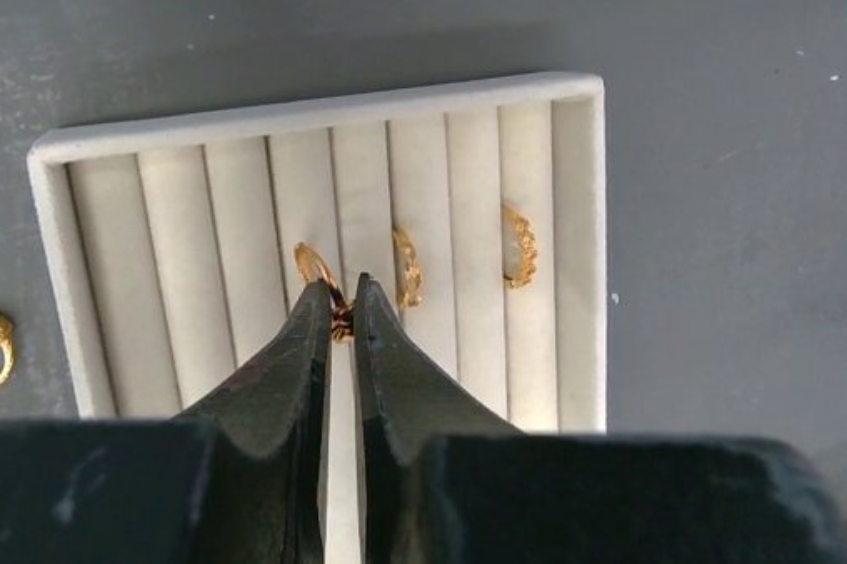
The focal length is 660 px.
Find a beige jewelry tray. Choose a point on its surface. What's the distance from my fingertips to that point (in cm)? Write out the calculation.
Where the fingertips would meet: pixel (346, 294), depth ≈ 14.9 cm
Beige jewelry tray: pixel (172, 217), depth ≈ 15.3 cm
Forward = object depth - fingertip depth = 15.3 - 14.9 = 0.4 cm
Right of the fingertips ≈ -4.1 cm
Down from the fingertips ≈ -1.7 cm
Straight-line distance = sqrt(forward^2 + right^2 + down^2) = sqrt(0.4^2 + (-4.1)^2 + (-1.7)^2) = 4.5 cm
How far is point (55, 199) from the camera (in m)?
0.144
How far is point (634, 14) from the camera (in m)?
0.192
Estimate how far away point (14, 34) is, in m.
0.149
